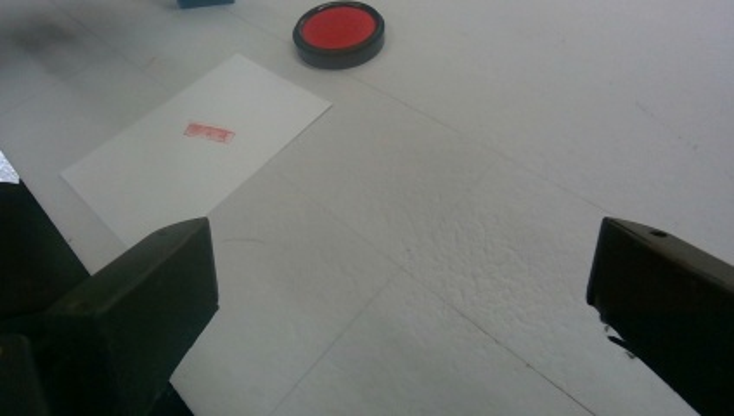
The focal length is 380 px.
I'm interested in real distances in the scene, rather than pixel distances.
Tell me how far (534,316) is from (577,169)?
91mm

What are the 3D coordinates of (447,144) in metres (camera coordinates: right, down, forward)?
(0.049, -0.037, 0.225)

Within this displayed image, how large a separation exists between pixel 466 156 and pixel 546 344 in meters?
0.107

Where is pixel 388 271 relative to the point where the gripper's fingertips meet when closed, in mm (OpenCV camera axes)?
(2, 25, 73)

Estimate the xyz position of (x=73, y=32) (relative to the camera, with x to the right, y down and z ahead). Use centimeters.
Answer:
(-25.7, -15.4, 32.8)

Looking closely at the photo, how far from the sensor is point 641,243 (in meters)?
0.076

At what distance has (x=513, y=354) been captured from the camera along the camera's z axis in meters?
0.160

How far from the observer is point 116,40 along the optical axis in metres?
0.316

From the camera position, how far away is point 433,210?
7.94 inches

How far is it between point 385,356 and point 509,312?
0.195ft

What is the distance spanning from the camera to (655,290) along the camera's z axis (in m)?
0.072

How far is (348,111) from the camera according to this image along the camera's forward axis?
0.812 ft

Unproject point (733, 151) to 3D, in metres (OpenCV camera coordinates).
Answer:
(0.201, -0.031, 0.205)

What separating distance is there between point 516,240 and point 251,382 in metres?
0.141

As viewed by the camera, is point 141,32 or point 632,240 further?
point 141,32

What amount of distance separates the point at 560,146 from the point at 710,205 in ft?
0.250

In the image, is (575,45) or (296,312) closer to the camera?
(296,312)

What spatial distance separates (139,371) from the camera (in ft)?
0.206

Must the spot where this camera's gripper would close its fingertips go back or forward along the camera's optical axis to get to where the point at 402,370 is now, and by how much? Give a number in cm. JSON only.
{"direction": "forward", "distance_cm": 4.8}

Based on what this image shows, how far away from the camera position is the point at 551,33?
0.898 ft

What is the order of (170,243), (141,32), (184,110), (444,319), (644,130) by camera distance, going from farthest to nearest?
(141,32)
(184,110)
(644,130)
(444,319)
(170,243)

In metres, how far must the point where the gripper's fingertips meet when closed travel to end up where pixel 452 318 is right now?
0.079

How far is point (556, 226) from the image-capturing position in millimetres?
190

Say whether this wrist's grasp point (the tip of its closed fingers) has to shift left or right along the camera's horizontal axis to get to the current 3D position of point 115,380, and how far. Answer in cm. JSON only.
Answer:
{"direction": "left", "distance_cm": 4.7}

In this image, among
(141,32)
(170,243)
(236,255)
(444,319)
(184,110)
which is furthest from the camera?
(141,32)

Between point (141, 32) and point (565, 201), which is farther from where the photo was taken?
point (141, 32)

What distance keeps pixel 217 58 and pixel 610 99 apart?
27.9 centimetres
